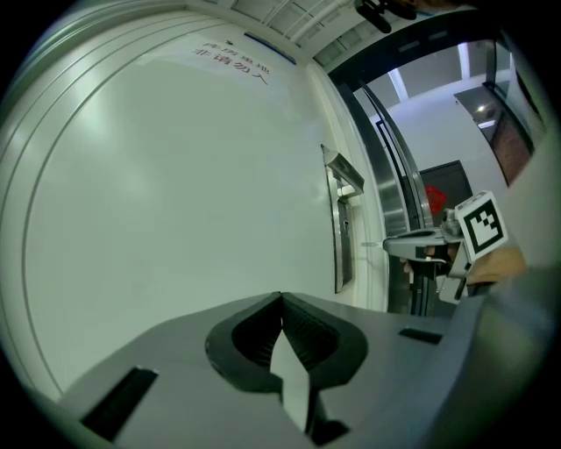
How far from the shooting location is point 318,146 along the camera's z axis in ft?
0.935

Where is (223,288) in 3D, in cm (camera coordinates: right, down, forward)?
(-5.8, 6.3, 11.6)

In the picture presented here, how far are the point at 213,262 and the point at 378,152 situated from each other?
31.21 inches

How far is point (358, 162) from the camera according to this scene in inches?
13.45

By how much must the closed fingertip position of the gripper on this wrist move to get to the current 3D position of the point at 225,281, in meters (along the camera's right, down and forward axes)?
(-0.064, 0.002, 0.010)

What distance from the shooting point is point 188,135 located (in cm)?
11.5

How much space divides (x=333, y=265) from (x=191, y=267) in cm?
22.5

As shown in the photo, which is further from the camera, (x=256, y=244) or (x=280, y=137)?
(x=280, y=137)

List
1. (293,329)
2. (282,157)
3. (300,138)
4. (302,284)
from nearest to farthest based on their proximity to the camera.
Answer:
(293,329) → (302,284) → (282,157) → (300,138)

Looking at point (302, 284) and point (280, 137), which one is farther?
point (280, 137)

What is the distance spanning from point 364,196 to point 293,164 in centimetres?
22.6

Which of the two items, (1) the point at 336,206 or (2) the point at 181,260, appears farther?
(1) the point at 336,206

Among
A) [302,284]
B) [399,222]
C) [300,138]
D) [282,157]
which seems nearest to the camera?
[302,284]

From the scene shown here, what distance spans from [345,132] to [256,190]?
1.349 ft

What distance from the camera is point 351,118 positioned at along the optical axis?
423mm

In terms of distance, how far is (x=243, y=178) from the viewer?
152mm

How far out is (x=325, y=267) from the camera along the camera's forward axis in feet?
0.716

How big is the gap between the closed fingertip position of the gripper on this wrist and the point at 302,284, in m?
0.080

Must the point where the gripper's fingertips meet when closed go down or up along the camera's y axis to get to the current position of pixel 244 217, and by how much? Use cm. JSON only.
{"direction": "up", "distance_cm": 6.2}

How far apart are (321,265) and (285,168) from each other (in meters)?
0.168

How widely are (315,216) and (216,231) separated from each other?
6.25 inches

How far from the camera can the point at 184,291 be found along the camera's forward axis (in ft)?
0.310

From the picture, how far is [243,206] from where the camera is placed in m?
0.146

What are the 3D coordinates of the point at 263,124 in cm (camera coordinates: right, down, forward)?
(-3.2, -16.7, 18.8)

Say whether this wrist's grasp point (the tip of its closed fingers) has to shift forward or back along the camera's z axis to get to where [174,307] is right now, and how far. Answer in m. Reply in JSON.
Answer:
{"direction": "back", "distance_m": 0.024}

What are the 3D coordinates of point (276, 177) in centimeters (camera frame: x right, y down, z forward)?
(-0.9, -6.9, 18.4)

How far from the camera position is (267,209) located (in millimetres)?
166
